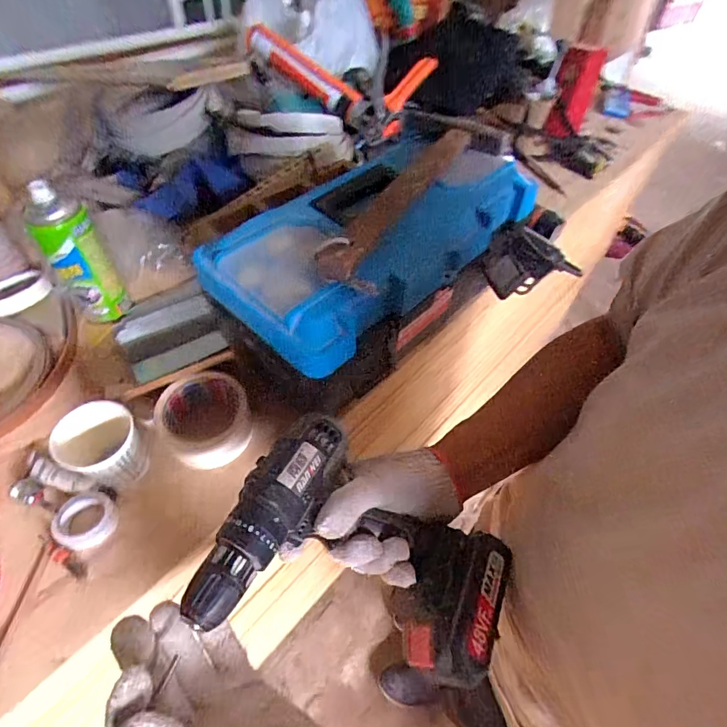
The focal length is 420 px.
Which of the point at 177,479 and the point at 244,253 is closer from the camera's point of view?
the point at 244,253

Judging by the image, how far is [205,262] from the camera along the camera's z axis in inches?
16.90

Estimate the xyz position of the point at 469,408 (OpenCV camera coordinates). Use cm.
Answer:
(30.3, 12.9, 121.3)

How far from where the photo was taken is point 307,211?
474 mm

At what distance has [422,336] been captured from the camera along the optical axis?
58.1 cm

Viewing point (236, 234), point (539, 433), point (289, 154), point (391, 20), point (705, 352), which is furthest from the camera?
point (391, 20)

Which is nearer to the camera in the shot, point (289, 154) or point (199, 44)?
point (289, 154)

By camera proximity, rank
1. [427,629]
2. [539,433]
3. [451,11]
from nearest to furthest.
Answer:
[427,629] → [539,433] → [451,11]

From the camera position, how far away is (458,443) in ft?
1.336

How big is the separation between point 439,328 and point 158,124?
26.96 inches

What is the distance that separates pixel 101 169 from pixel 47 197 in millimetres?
418

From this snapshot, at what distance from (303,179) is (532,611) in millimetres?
679

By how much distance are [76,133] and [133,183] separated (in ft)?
0.365

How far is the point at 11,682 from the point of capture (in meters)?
0.365

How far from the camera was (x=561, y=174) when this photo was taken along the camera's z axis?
1003 mm

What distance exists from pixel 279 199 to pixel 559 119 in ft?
2.383

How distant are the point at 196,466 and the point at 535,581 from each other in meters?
0.358

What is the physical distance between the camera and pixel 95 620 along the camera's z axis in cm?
40.2

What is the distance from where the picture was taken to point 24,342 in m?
0.560

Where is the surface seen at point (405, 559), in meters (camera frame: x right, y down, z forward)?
(0.035, 0.161, 0.349)

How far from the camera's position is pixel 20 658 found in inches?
14.84

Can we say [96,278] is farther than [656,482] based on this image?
Yes

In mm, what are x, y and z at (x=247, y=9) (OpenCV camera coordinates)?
(-363, -1106, 1324)
